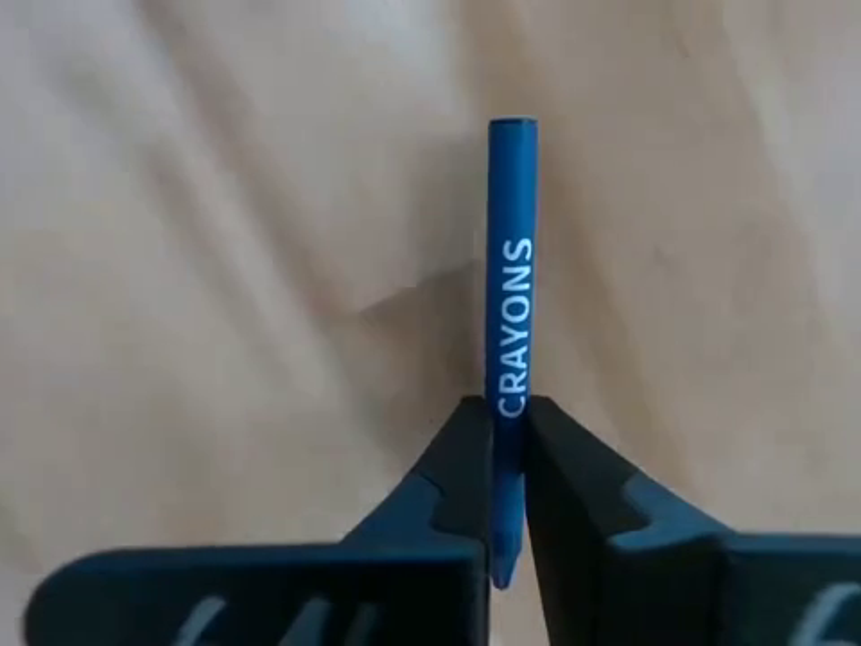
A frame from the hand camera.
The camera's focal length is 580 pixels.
In image coordinates where y increases downward, which object has the smaller y value: the printed word or the blue crayon?

the blue crayon

Sliding a ruler held flat across the picture from its bottom edge upward, which of the blue crayon or the printed word does the ruler reach first?

the printed word

